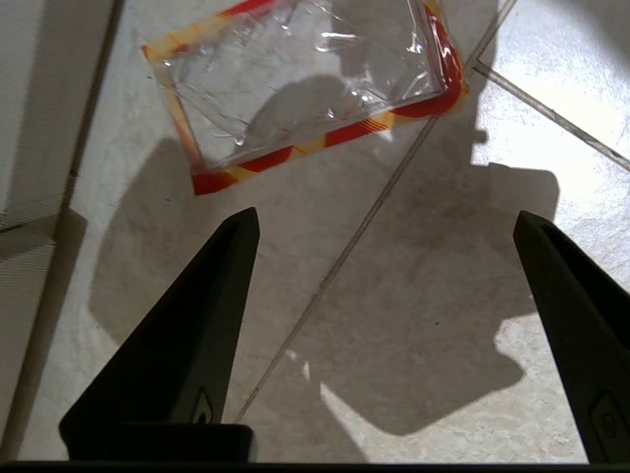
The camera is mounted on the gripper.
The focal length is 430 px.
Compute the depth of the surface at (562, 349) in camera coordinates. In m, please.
0.097 meters
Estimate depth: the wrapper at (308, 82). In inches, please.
6.9 inches
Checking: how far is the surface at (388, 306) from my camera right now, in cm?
19.4 centimeters
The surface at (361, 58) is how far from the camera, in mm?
166 millimeters
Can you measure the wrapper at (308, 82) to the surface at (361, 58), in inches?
0.9 inches
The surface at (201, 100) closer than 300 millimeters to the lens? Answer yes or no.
Yes
